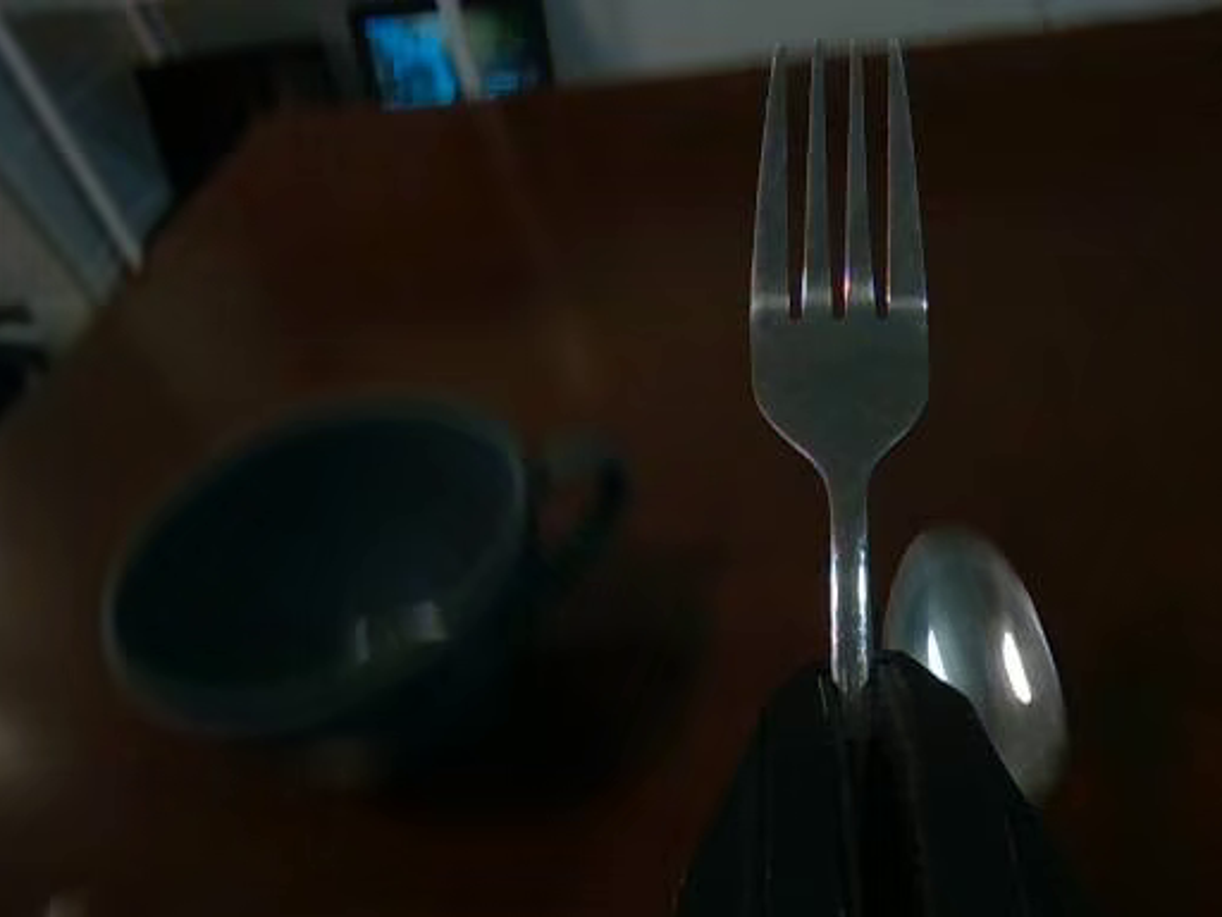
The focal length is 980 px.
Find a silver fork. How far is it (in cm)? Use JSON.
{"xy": [841, 376], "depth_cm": 12.5}
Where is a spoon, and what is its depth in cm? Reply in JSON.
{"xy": [963, 614], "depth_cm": 25.6}
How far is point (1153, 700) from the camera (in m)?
0.26
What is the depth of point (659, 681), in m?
0.28
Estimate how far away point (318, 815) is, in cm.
27.8
